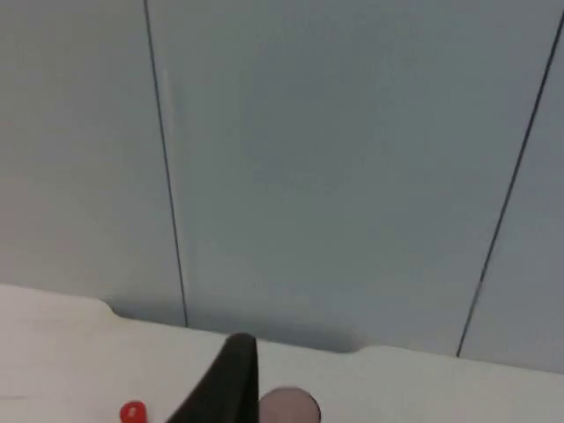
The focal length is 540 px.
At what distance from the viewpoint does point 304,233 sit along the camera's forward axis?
27.53 inches

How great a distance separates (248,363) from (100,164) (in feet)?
2.154

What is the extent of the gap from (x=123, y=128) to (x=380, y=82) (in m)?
0.317

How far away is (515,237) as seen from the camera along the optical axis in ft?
2.075

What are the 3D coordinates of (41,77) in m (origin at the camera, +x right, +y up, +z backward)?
(-0.286, 0.178, -0.649)

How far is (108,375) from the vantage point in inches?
29.13

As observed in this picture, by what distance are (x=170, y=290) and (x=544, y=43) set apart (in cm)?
58.5

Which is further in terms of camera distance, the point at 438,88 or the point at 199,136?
the point at 199,136

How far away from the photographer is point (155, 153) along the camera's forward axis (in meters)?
0.678

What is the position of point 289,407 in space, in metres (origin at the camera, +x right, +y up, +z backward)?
(0.010, -0.205, -0.610)

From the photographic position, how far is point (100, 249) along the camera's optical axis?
0.801 m

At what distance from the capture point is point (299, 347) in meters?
0.785

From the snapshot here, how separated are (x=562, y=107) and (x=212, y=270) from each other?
481 mm

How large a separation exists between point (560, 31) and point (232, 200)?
0.402m

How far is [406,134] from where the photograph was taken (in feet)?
1.924

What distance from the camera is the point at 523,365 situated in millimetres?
752

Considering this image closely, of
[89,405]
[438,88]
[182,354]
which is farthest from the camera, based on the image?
[182,354]

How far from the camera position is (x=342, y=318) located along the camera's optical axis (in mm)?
776

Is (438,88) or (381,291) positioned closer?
(438,88)

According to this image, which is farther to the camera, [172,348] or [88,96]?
[172,348]

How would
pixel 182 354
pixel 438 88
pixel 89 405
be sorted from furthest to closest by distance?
1. pixel 182 354
2. pixel 89 405
3. pixel 438 88

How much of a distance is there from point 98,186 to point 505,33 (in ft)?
1.715

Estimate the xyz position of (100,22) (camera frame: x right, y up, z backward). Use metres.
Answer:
(-0.198, 0.224, -0.593)
